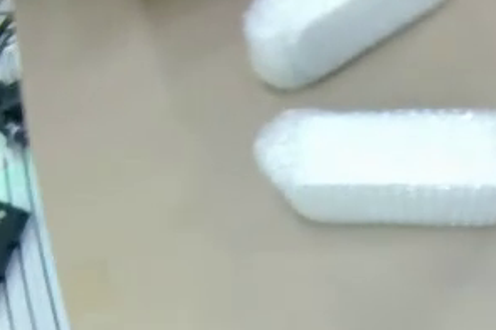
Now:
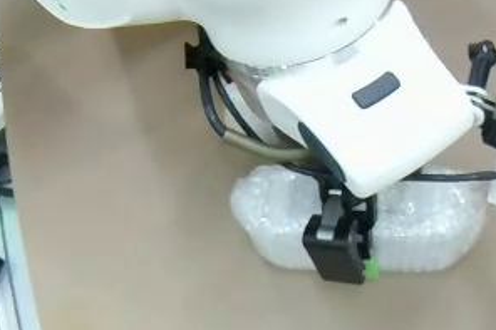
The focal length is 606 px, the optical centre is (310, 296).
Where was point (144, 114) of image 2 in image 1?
[166, 56]
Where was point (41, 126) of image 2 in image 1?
[57, 73]
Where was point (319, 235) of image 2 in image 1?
moved
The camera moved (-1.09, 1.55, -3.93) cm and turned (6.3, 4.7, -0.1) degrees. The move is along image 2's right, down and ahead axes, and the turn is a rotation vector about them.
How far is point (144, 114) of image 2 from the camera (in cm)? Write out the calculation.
Match in image 1: (166, 56)
Lens distortion: too large to triangulate
Depth ≈ 54.6 cm
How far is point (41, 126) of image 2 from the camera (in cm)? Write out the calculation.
Match in image 1: (57, 73)
Lens distortion: too large to triangulate
Depth ≈ 55.9 cm
